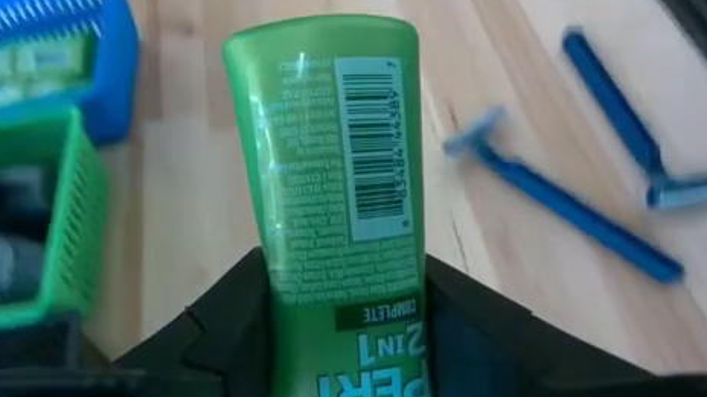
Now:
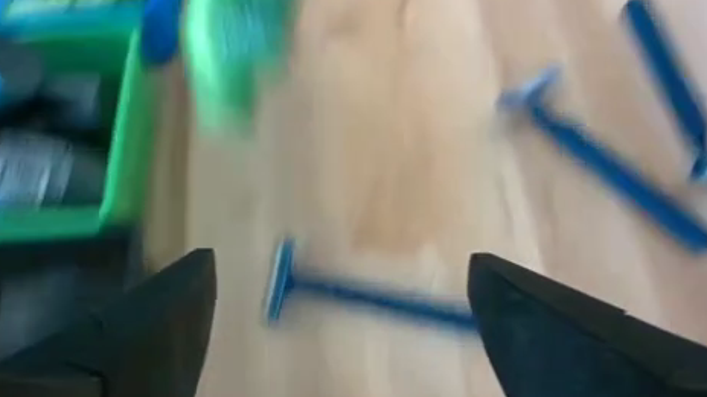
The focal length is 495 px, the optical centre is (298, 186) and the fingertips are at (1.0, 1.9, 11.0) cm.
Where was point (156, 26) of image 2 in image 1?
[100, 110]
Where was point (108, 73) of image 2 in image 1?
[50, 160]
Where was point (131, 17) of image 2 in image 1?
[71, 103]
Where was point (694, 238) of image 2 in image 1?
[660, 267]
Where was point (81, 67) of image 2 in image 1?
[24, 155]
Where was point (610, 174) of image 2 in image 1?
[567, 208]
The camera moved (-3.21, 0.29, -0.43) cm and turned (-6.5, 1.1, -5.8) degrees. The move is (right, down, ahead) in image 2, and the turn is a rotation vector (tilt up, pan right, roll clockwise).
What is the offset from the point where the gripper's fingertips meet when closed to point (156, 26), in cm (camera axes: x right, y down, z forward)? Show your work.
Same point in image 1: (100, 110)
Lens distortion: small
Corrected for the turn = (100, 110) rotated by (6.5, -1.1, 5.8) degrees = (95, 29)
Parallax in x = 95 - 156 = -61 px
Pixels from centre = 95 - 298 = -203 px
Depth = (focal length · move right - pixels from centre · move ahead) / parallax = (495 · (-3.21) - (-203) · (-0.43)) / (-61) = (-1588.95 - 87.29) / (-61) = -1676.24 / (-61) = 27.5 cm
Right of the camera = (x - centre x) · depth / focal length = (156 - 298) · 27.5 / 495 = -7.9 cm
Down from the camera = (y - centre y) · depth / focal length = (26 - 186) · 27.5 / 495 = -8.9 cm
Offset = (right, down, depth) - fingertips = (-7.9, -8.9, 27.5) - (1.0, 1.9, 11.0) = (-8.9, -10.8, 16.5) cm
If I closed now, would that point be between the fingertips? no
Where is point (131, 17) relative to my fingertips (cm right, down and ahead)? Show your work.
Same point in image 1: (71, 103)
Lens distortion: small
Corrected for the turn = (71, 103) rotated by (6.5, -1.1, 5.8) degrees = (65, 19)
Parallax in x = 65 - 131 = -66 px
Pixels from centre = 65 - 298 = -233 px
Depth = (focal length · move right - pixels from centre · move ahead) / parallax = (495 · (-3.21) - (-233) · (-0.43)) / (-66) = (-1588.95 - 100.19) / (-66) = -1689.14 / (-66) = 25.6 cm
Right of the camera = (x - centre x) · depth / focal length = (131 - 298) · 25.6 / 495 = -8.6 cm
Down from the camera = (y - centre y) · depth / focal length = (17 - 186) · 25.6 / 495 = -8.7 cm
Offset = (right, down, depth) - fingertips = (-8.6, -8.7, 25.6) - (1.0, 1.9, 11.0) = (-9.6, -10.6, 14.6) cm
If I closed now, would that point be between the fingertips? no
